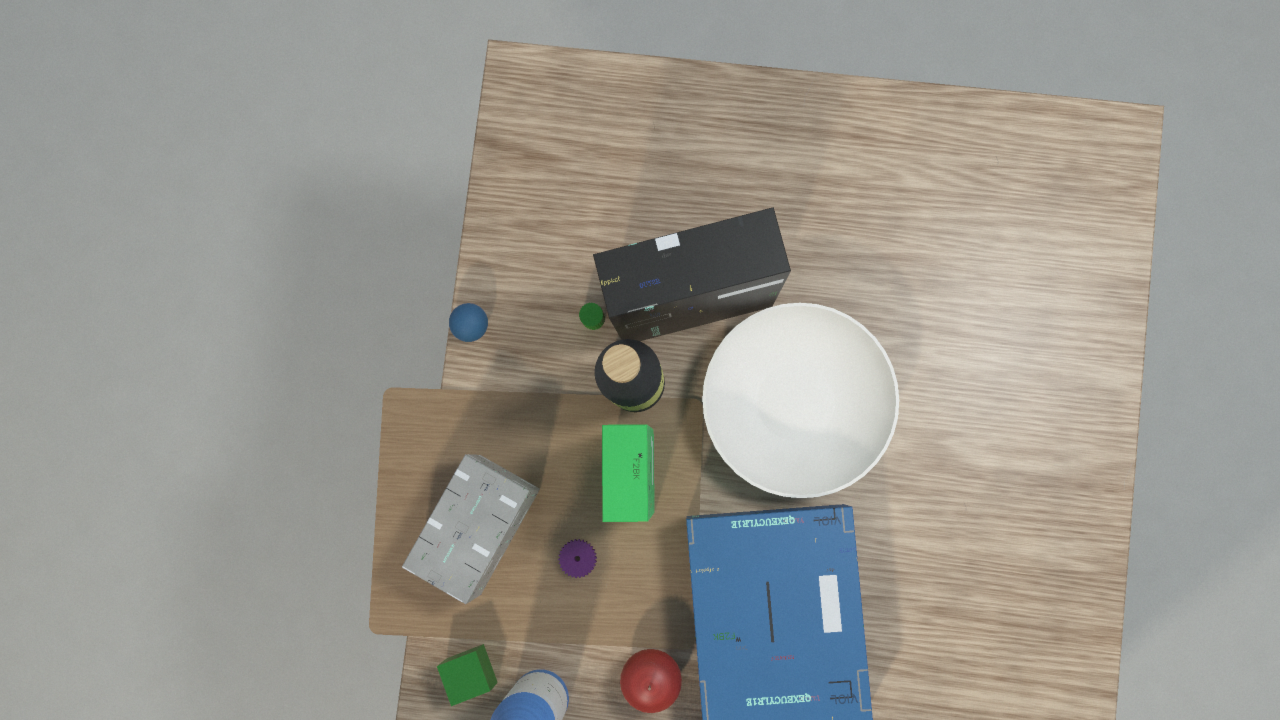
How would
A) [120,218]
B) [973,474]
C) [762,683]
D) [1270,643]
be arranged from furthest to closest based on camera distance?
1. [120,218]
2. [1270,643]
3. [973,474]
4. [762,683]

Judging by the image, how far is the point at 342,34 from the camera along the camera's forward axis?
7.002 ft

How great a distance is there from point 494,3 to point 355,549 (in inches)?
43.12

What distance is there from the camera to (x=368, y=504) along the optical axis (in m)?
2.045

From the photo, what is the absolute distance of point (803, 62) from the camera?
208.4cm

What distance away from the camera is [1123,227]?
1.098 metres

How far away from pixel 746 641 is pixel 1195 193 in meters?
1.498

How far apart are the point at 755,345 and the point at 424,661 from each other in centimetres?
46.4

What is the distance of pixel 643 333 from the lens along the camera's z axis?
1054mm

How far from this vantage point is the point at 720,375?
1075mm

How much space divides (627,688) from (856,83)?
25.81 inches

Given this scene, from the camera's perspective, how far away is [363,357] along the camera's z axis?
81.57 inches

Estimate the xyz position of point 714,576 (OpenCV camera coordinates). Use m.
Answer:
(0.071, 0.206, 1.023)

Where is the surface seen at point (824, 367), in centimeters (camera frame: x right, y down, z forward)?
(18.8, 0.8, 109.5)

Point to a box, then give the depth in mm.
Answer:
[627, 473], 931 mm

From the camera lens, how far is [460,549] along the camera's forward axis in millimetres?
1022

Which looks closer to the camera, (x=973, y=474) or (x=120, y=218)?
(x=973, y=474)

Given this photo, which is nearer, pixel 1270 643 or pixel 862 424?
pixel 862 424

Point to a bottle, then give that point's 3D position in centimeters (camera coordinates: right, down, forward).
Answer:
(630, 375), at (-0.8, 1.3, 87.3)
